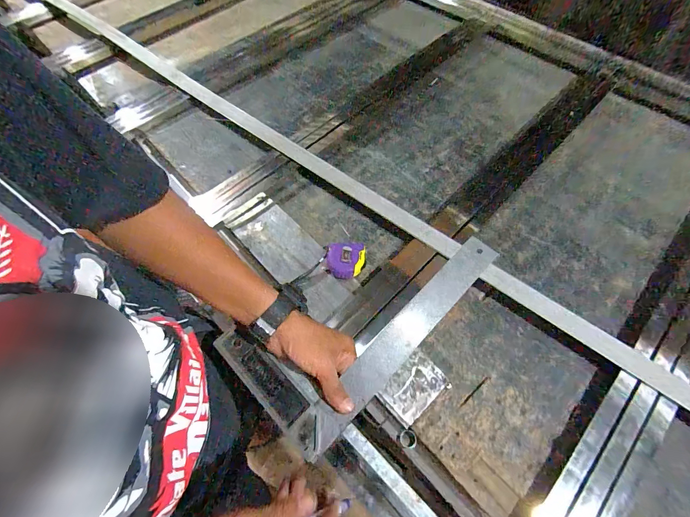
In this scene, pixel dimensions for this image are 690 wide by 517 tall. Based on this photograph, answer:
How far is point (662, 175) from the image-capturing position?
0.77 meters

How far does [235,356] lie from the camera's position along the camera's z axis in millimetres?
413

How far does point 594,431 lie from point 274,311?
497mm

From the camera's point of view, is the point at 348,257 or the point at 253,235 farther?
the point at 253,235

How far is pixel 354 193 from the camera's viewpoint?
0.68 meters

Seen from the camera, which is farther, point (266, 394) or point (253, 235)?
point (253, 235)

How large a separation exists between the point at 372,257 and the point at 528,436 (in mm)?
390

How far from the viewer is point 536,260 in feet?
2.14

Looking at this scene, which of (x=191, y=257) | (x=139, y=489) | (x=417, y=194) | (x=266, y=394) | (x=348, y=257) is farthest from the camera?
(x=417, y=194)

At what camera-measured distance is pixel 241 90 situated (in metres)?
0.91

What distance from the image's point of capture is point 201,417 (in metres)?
0.40

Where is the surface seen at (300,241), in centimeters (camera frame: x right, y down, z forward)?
(-9.1, -3.4, 67.0)

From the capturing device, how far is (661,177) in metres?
0.77

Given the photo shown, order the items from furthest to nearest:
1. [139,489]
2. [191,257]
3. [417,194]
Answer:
[417,194]
[191,257]
[139,489]

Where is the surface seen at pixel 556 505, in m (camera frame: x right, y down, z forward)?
(0.285, 0.333, 0.443)

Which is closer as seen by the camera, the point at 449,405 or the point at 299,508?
the point at 299,508

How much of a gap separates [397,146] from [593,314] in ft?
1.78

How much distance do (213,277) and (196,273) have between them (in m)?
0.02

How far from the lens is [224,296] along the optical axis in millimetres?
372

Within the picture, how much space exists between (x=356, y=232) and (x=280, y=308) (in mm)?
344

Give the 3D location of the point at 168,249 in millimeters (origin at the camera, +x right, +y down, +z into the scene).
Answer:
(-187, -9, 347)

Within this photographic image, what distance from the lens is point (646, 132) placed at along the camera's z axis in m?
0.85

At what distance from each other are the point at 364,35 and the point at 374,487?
116.1 cm
